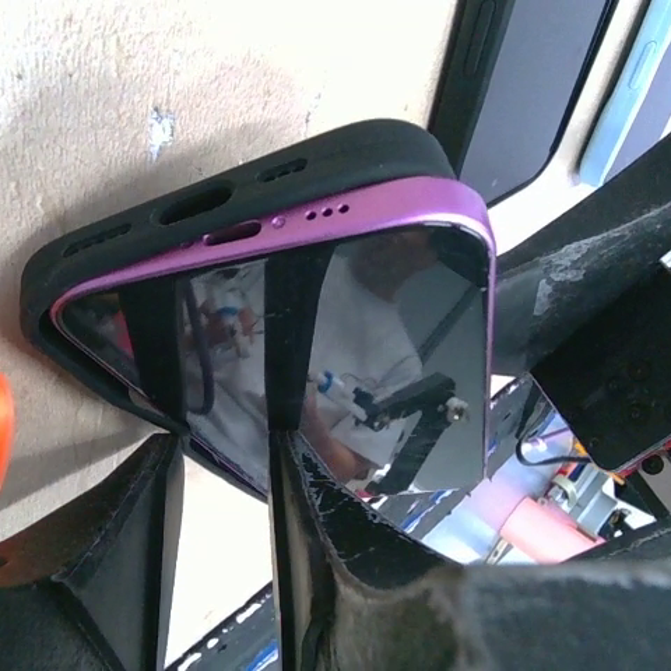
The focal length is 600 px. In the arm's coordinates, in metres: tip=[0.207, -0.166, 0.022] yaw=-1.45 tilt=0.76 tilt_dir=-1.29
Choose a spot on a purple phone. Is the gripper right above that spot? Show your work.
Purple phone: pixel (393, 418)
Spot straight below the gripper: (229, 442)
Error right in the image ≈ 0.024 m
Error up in the image ≈ 0.015 m
Image right, in the arm's axes = (cos(yaw), sin(yaw)) = (cos(-1.45), sin(-1.45)) = (0.121, -0.993)
Image up, in the arm's axes = (-sin(yaw), cos(yaw)) = (0.993, 0.121)
Move = error right * image right + error up * image up = 0.024 * (0.121, -0.993) + 0.015 * (0.993, 0.121) = (0.018, -0.022) m
Goal = tip + move = (0.207, -0.166) + (0.018, -0.022) = (0.225, -0.188) m
Distance to move = sqrt(0.018^2 + (-0.022)^2) = 0.028 m
Lined up (within 0.02 m)? 0.028 >= 0.02, so no
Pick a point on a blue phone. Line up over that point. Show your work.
Blue phone: pixel (657, 28)
Spot straight below the gripper: (229, 442)
Error right in the image ≈ 0.227 m
Error up in the image ≈ 0.057 m
Image right, in the arm's axes = (cos(yaw), sin(yaw)) = (cos(-1.45), sin(-1.45)) = (0.121, -0.993)
Image up, in the arm's axes = (-sin(yaw), cos(yaw)) = (0.993, 0.121)
Move = error right * image right + error up * image up = 0.227 * (0.121, -0.993) + 0.057 * (0.993, 0.121) = (0.084, -0.219) m
Goal = tip + move = (0.207, -0.166) + (0.084, -0.219) = (0.291, -0.385) m
Distance to move = sqrt(0.084^2 + (-0.219)^2) = 0.235 m
Lined up before moving (within 0.02 m)? 0.235 >= 0.02, so no
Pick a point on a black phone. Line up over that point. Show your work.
Black phone: pixel (524, 42)
Spot straight below the gripper: (229, 442)
Error right in the image ≈ 0.109 m
Error up in the image ≈ 0.072 m
Image right, in the arm's axes = (cos(yaw), sin(yaw)) = (cos(-1.45), sin(-1.45)) = (0.121, -0.993)
Image up, in the arm's axes = (-sin(yaw), cos(yaw)) = (0.993, 0.121)
Move = error right * image right + error up * image up = 0.109 * (0.121, -0.993) + 0.072 * (0.993, 0.121) = (0.085, -0.100) m
Goal = tip + move = (0.207, -0.166) + (0.085, -0.100) = (0.292, -0.266) m
Distance to move = sqrt(0.085^2 + (-0.100)^2) = 0.131 m
Lined up before moving (within 0.02 m)? 0.131 >= 0.02, so no
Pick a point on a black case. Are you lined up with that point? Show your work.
Black case: pixel (372, 153)
Spot straight below the gripper: (229, 442)
Error right in the image ≈ 0.014 m
Error up in the image ≈ 0.077 m
Image right, in the arm's axes = (cos(yaw), sin(yaw)) = (cos(-1.45), sin(-1.45)) = (0.121, -0.993)
Image up, in the arm's axes = (-sin(yaw), cos(yaw)) = (0.993, 0.121)
Move = error right * image right + error up * image up = 0.014 * (0.121, -0.993) + 0.077 * (0.993, 0.121) = (0.078, -0.005) m
Goal = tip + move = (0.207, -0.166) + (0.078, -0.005) = (0.285, -0.171) m
Distance to move = sqrt(0.078^2 + (-0.005)^2) = 0.078 m
Lined up (within 0.02 m)? 0.078 >= 0.02, so no
